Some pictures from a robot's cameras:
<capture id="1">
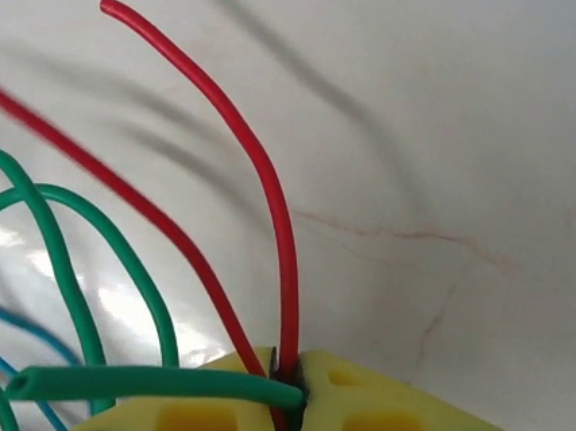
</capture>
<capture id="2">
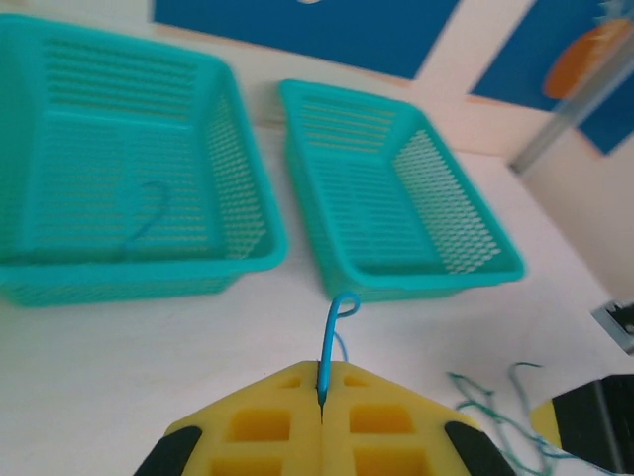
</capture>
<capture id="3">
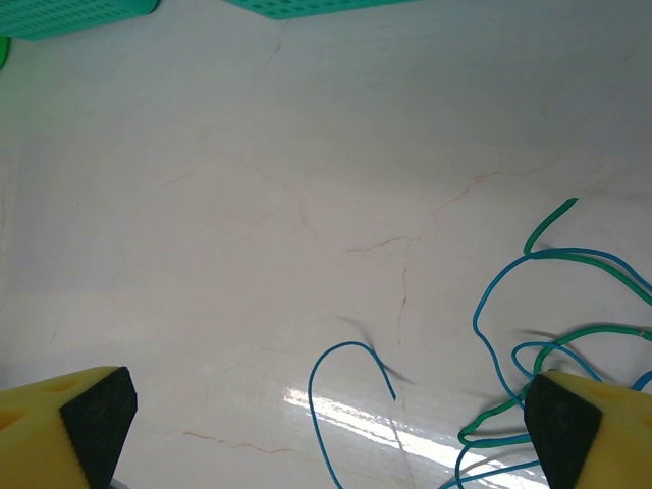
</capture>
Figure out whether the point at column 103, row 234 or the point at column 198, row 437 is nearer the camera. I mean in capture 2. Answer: The nearer one is the point at column 198, row 437.
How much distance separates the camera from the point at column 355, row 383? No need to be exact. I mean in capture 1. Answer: Roughly 8cm.
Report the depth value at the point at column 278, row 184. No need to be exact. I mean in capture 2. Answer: 56cm.
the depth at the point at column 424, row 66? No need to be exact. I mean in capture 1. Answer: The camera is 11cm from the point at column 424, row 66.
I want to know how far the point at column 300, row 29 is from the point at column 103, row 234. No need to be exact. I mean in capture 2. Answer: Roughly 37cm in a straight line.
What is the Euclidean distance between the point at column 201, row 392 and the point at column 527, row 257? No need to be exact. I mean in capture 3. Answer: Approximately 23cm.
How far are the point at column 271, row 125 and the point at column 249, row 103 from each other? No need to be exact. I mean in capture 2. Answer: Somewhere around 5cm.
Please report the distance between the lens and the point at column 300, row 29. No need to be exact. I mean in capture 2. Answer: 54cm from the camera.
